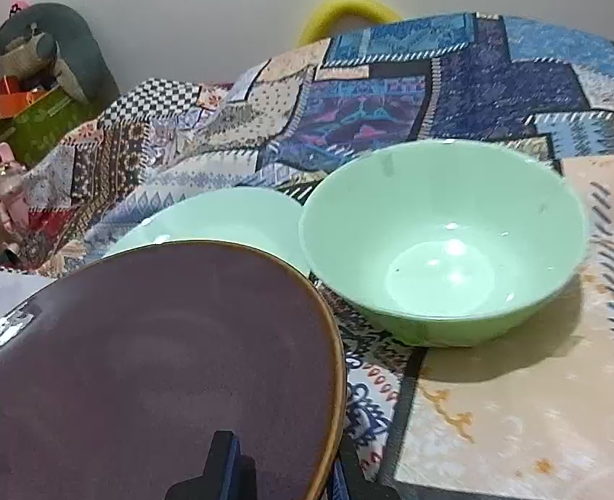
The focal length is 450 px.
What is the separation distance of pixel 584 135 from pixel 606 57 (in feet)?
0.981

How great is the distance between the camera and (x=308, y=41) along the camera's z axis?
1.390 metres

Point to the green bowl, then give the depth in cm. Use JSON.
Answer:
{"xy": [443, 243], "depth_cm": 26.1}

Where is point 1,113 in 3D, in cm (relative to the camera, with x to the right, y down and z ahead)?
(-97.0, -50.6, 118.3)

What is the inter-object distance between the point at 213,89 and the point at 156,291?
841 mm

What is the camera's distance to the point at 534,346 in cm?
18.6

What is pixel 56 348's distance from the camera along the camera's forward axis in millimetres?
180

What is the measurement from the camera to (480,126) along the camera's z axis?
477 millimetres

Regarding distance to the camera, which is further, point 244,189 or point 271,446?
point 244,189

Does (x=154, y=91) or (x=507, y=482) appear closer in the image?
(x=507, y=482)

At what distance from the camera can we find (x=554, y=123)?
412 mm

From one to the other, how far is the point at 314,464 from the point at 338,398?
0.020 m

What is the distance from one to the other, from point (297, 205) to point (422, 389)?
176mm

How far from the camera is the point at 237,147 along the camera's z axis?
0.571 meters

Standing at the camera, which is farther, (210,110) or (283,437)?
(210,110)

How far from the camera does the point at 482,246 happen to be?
9.79 inches

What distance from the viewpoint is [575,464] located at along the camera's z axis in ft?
0.450

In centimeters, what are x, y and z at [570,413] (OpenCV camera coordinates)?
(11.1, 6.1, 15.4)
